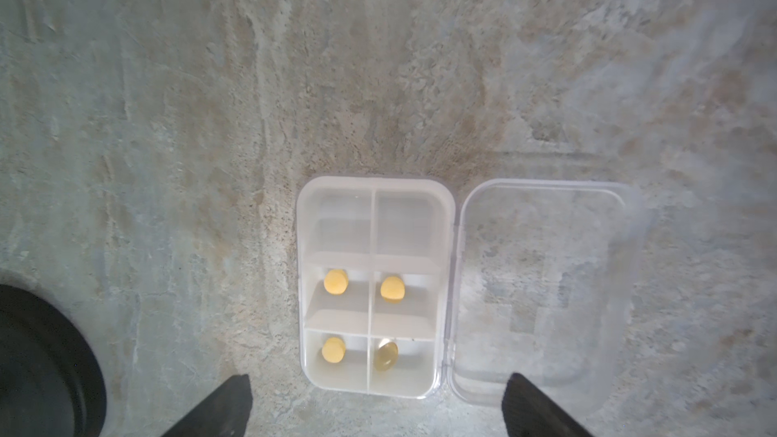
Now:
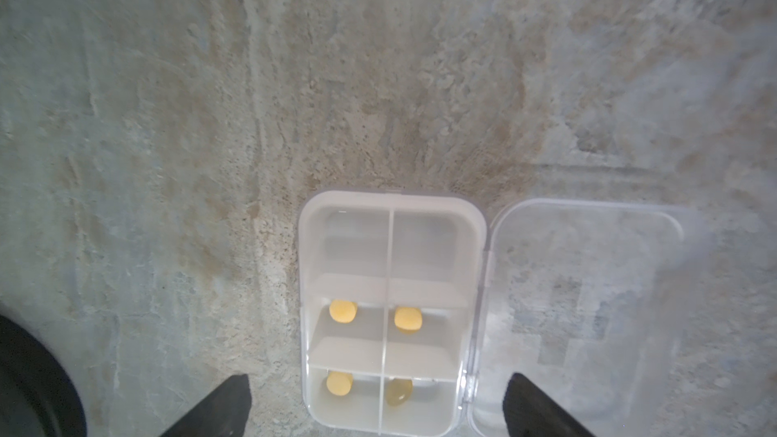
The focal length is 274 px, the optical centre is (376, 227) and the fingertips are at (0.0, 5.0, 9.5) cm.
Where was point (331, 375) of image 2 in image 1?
[326, 344]
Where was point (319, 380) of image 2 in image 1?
[315, 348]
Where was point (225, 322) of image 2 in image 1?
[233, 299]
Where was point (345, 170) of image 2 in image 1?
[336, 161]
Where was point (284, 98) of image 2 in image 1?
[285, 101]
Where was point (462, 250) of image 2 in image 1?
[436, 226]
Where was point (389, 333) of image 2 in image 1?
[376, 303]
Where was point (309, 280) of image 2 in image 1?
[305, 254]
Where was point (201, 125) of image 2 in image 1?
[215, 126]
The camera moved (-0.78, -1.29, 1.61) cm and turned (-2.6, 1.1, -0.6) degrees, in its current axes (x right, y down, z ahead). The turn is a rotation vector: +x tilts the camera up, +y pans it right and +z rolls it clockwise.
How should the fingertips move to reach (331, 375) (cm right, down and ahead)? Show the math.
In image 1: (326, 344)
Lens distortion: small
Corrected for the turn = (326, 344) rotated by (2.6, -1.1, 0.6) degrees = (320, 329)
Parallax in y = 329 − 375 = -46 px
Pixels from centre = 329 − 227 = 102 px
Depth = (focal length × move down − pixels from centre × move ahead) / parallax = (274 × (-1.29) − 102 × 1.61) / (-46) = (-353.46 − 164.22) / (-46) = -517.68 / (-46) = 11.3 cm
Right of the camera ≈ -1.8 cm
Down from the camera ≈ 5.7 cm
Offset = (right, down, depth) − fingertips = (-1.8, 5.7, 11.3) − (0.0, 5.0, 9.5) = (-1.8, 0.7, 1.8) cm
Would the fingertips close on that exact spot? maybe
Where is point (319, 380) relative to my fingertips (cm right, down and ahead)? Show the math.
In image 1: (315, 348)
Lens distortion: small
Corrected for the turn = (315, 348) rotated by (2.6, -1.1, 0.6) degrees = (309, 333)
Parallax in y = 333 − 380 = -47 px
Pixels from centre = 333 − 227 = 106 px
Depth = (focal length × move down − pixels from centre × move ahead) / parallax = (274 × (-1.29) − 106 × 1.61) / (-47) = (-353.46 − 170.66) / (-47) = -524.12 / (-47) = 11.2 cm
Right of the camera ≈ -2.3 cm
Down from the camera ≈ 5.9 cm
Offset = (right, down, depth) − fingertips = (-2.3, 5.9, 11.2) − (0.0, 5.0, 9.5) = (-2.3, 0.9, 1.7) cm
Would the fingertips close on that exact spot? maybe
